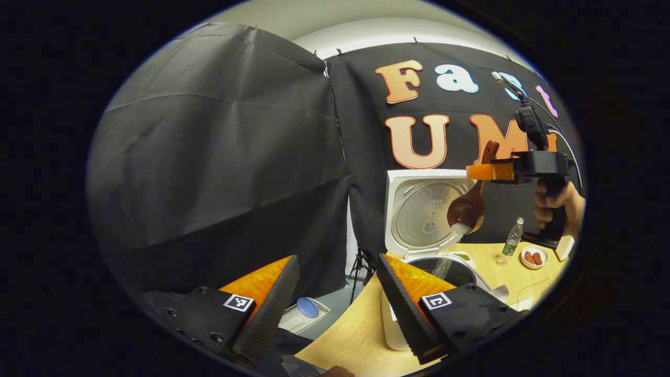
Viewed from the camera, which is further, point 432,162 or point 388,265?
point 432,162

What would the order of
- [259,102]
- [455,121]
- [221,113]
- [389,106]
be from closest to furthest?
[221,113]
[259,102]
[455,121]
[389,106]

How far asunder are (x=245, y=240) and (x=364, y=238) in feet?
2.719

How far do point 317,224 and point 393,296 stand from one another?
0.755 m

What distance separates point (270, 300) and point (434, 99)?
0.970 metres

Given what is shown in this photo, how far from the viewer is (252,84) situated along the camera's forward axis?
1.451 feet

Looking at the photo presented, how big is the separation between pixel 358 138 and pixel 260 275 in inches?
37.89

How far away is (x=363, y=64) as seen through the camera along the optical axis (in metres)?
0.787

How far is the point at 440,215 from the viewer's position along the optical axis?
345mm

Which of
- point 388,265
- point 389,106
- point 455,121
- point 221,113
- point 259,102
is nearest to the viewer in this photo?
point 388,265

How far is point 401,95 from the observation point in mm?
717

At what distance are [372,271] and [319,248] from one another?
25.84 inches

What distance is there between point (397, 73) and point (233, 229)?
1.143 meters

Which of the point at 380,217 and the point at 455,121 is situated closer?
the point at 455,121

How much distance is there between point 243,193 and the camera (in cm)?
45.1

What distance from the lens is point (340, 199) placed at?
3.235 feet

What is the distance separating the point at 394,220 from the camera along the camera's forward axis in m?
0.364

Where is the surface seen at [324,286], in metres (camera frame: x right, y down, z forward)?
(-0.071, 0.805, 1.032)

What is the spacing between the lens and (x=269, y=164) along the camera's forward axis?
532 mm

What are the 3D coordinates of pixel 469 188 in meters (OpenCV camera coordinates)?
(0.314, -0.004, 0.297)

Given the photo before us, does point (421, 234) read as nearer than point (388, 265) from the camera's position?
No

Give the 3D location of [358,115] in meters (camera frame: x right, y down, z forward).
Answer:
(0.146, -0.507, 0.908)

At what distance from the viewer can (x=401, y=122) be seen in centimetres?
76.8
